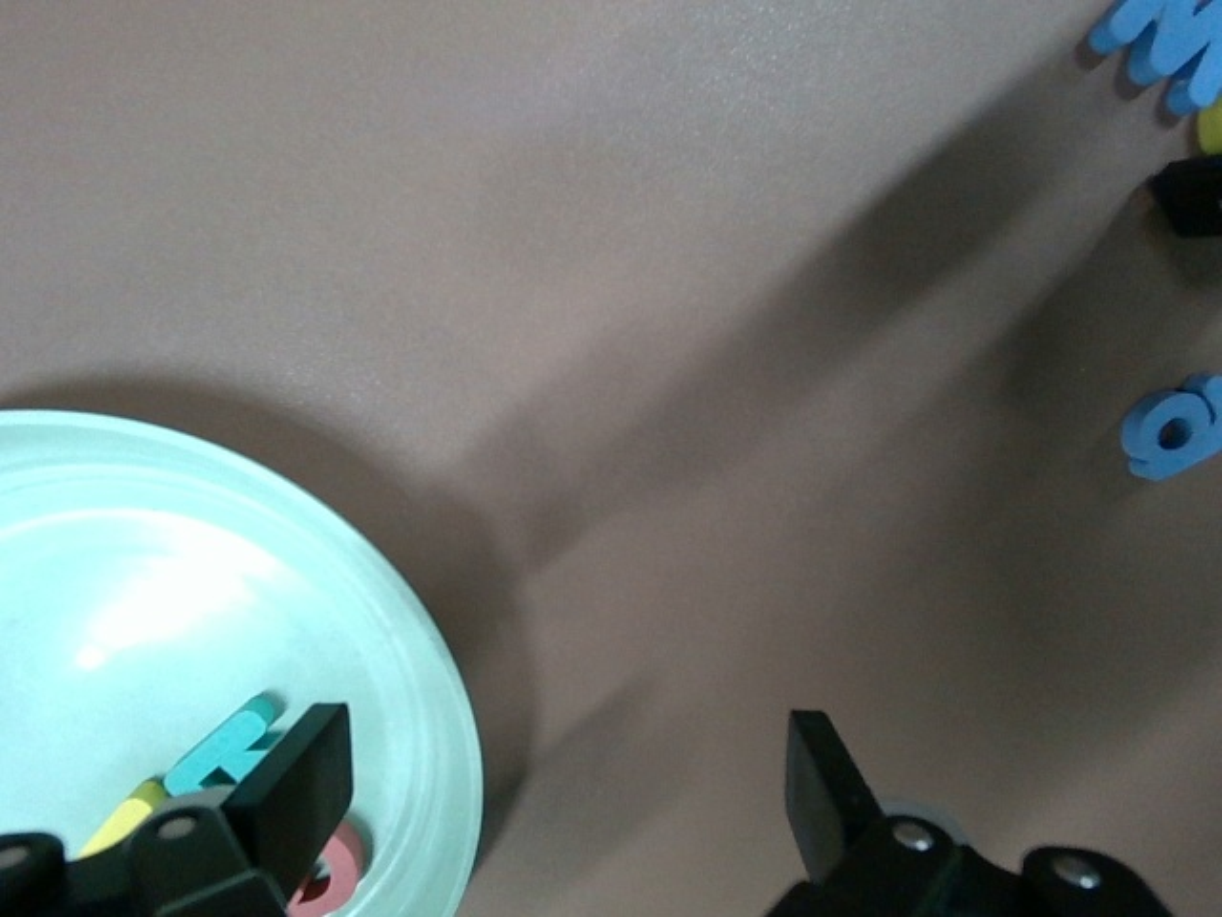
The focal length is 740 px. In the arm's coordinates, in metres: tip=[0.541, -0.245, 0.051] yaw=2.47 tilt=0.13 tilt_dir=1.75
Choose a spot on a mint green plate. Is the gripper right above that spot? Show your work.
Mint green plate: at (180, 583)
Spot straight below the gripper: (563, 643)
Offset right in the picture ≈ -0.103 m
Offset up in the picture ≈ 0.025 m
Picture right, in the arm's axes = (cos(yaw), sin(yaw)) = (cos(2.47), sin(2.47)) = (-0.783, 0.622)
Picture up, in the arm's axes = (-sin(yaw), cos(yaw)) = (-0.622, -0.783)
Move = offset right * picture right + offset up * picture up = -0.103 * (-0.783, 0.622) + 0.025 * (-0.622, -0.783) = (0.065, -0.084) m
Target = tip + move = (0.541, -0.245) + (0.065, -0.084) = (0.606, -0.329) m
Distance to move = sqrt(0.065^2 + (-0.084)^2) = 0.106 m
Lined up (within 0.02 m)? 0.106 >= 0.02, so no
